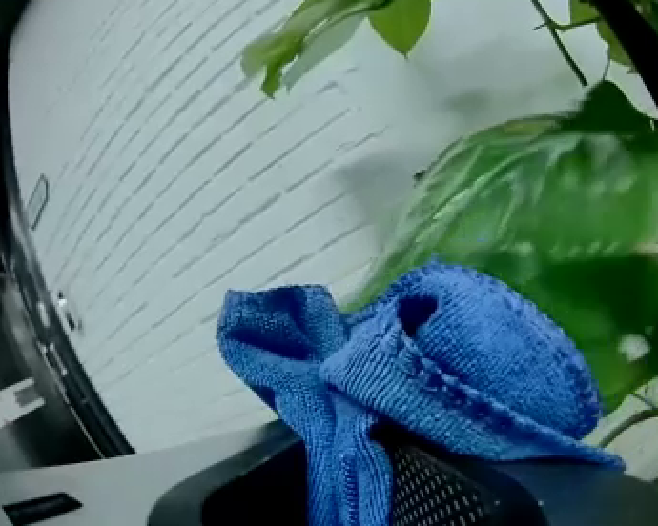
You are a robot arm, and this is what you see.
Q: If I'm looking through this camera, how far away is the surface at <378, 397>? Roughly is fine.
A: Looks like 8 centimetres.
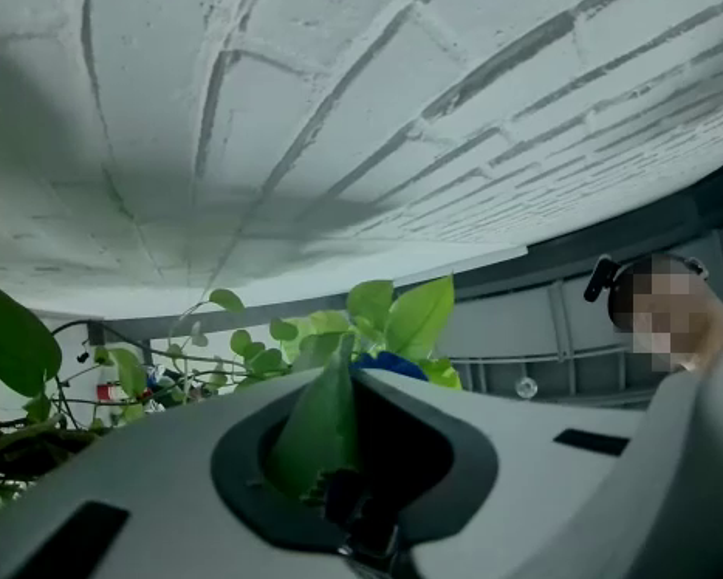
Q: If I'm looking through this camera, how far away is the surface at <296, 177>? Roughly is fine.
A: Looks like 20 centimetres.
